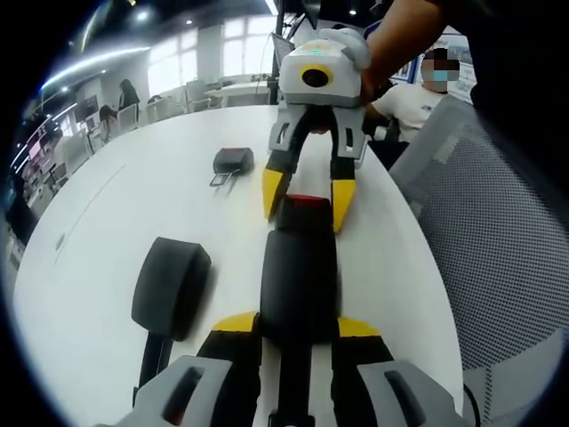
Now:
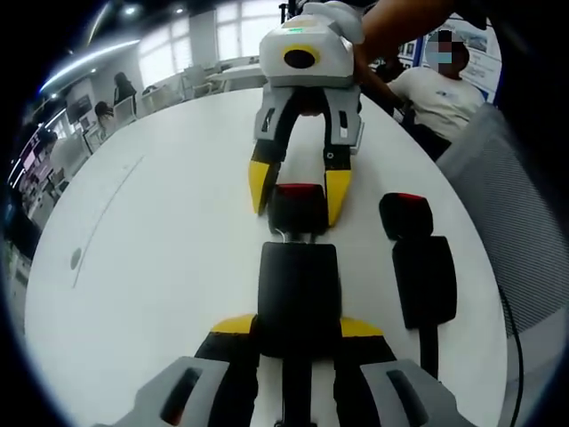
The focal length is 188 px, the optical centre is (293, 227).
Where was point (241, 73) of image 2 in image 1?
[237, 91]
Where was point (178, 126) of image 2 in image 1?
[157, 140]
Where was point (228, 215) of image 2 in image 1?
[158, 214]
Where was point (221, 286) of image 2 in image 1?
[136, 264]
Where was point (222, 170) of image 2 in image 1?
[170, 179]
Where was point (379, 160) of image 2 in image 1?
[313, 168]
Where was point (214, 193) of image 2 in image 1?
[157, 197]
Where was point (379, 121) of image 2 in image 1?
hidden
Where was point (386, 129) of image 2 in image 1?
hidden
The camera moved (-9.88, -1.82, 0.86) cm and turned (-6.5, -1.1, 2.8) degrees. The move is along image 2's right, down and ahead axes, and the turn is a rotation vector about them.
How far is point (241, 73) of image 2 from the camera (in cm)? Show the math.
Match in image 1: (237, 91)
Lens distortion: too large to triangulate
Depth by eye ≈ 152.0 cm
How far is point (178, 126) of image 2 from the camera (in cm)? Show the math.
Match in image 1: (157, 140)
Lens distortion: too large to triangulate
Depth by eye ≈ 35.0 cm
